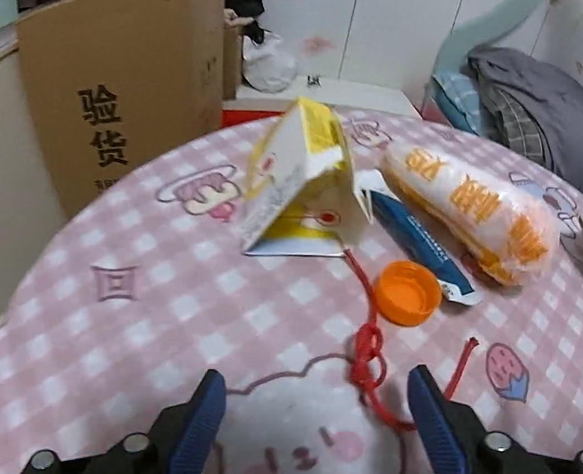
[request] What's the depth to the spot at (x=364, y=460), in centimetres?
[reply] Estimated at 10.2 cm.
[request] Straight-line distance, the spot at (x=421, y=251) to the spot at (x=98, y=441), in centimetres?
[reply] Around 17.1 cm.
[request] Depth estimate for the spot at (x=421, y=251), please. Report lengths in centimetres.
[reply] The spot at (x=421, y=251) sits about 16.7 cm away.
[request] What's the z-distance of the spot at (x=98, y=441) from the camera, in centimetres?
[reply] About 9.7 cm.
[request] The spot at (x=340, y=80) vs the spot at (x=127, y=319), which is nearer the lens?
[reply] The spot at (x=127, y=319), it seems.
